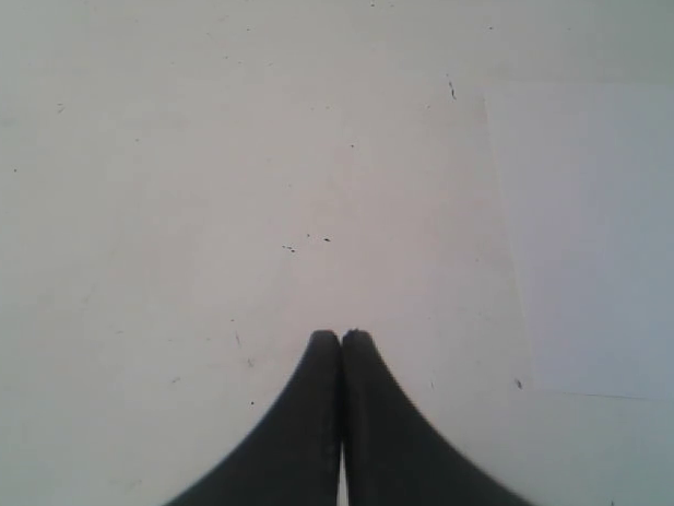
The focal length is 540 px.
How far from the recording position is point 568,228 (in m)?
0.324

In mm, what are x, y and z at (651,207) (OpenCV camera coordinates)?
(192, -28, 333)

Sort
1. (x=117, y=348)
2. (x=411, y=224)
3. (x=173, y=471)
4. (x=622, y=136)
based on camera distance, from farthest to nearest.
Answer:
(x=622, y=136)
(x=411, y=224)
(x=117, y=348)
(x=173, y=471)

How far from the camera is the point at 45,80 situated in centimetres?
40.4

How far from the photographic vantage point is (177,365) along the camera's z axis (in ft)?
0.853

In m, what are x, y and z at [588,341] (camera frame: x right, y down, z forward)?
(0.123, 0.043, 0.270)

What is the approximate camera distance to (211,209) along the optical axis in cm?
32.9

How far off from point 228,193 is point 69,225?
0.311ft

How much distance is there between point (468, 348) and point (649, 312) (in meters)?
0.100

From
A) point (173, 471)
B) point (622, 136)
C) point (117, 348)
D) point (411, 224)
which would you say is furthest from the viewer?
point (622, 136)

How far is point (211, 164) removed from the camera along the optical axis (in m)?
0.352

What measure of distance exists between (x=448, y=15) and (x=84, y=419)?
1.343 feet

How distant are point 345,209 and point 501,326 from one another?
11.4 cm

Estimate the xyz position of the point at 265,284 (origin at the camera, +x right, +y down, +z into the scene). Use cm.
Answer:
(-3.9, 1.7, 29.3)

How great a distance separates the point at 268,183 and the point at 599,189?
0.685ft

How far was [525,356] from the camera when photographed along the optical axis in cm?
26.4

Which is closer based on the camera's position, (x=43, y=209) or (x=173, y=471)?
(x=173, y=471)

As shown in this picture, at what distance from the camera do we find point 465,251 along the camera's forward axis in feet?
1.023

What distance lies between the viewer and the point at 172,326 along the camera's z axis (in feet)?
0.903

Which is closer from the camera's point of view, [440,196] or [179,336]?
[179,336]

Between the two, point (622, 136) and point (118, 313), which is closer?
point (118, 313)

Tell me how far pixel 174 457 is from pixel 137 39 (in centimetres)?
34.6

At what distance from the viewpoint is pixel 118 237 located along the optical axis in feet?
1.032
